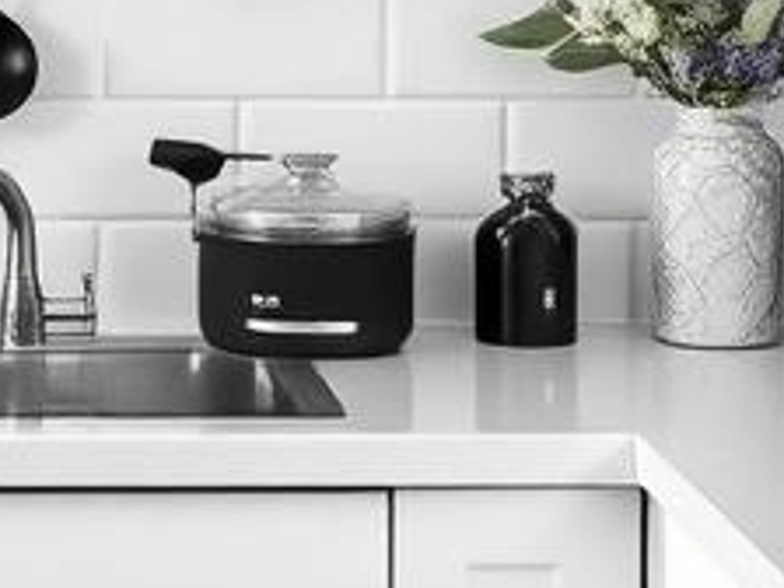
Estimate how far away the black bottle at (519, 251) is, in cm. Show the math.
Endpoints: (526, 175), (525, 351)
Actual size ≈ 16.3 cm
Size in pixels = √((526 − 525)² + (351 − 175)²) = 176 px
Focal length ≈ 3200 px
Distance = focal length × actual size ÷ size in pixels = 3200 × 16.3 ÷ 176 = 296.4 cm
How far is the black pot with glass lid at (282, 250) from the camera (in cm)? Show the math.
Endpoints: (154, 142), (405, 346)
Actual size ≈ 29.2 cm
Size in pixels = √((405 − 154)² + (346 − 142)²) = 323 px
Distance = focal length × actual size ÷ size in pixels = 3200 × 29.2 ÷ 323 = 289.3 cm
